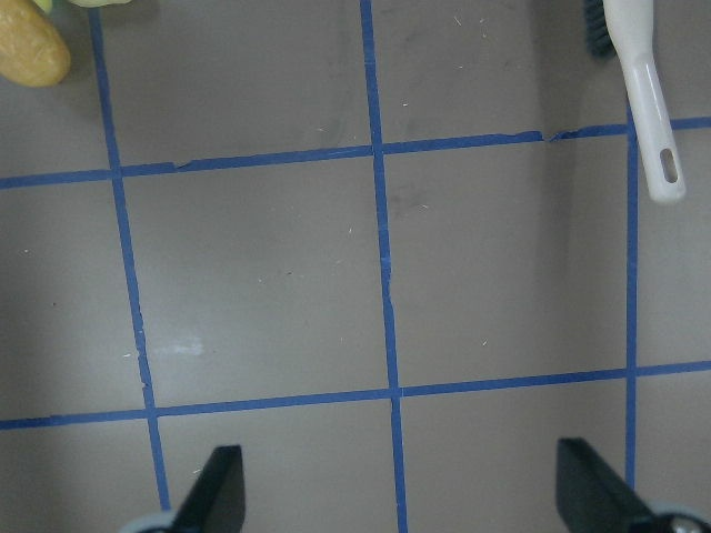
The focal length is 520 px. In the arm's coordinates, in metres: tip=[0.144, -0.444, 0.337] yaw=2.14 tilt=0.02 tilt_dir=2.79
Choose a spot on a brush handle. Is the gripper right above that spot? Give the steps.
Brush handle: at (650, 101)
Where the gripper would land: (367, 295)
Offset right in the picture ~ 0.225 m
Offset up in the picture ~ 0.160 m
Picture right, in the arm's axes = (cos(yaw), sin(yaw)) = (cos(2.14), sin(2.14)) = (-0.539, 0.842)
Picture up, in the arm's axes = (-sin(yaw), cos(yaw)) = (-0.842, -0.539)
Move = offset right * picture right + offset up * picture up = 0.225 * (-0.539, 0.842) + 0.160 * (-0.842, -0.539) = (-0.256, 0.103) m
Target = tip + move = (0.144, -0.444) + (-0.256, 0.103) = (-0.112, -0.341) m
Length of the move = sqrt((-0.256)**2 + 0.103**2) = 0.276 m
Lined up (within 0.02 m)? 0.276 >= 0.02, so no
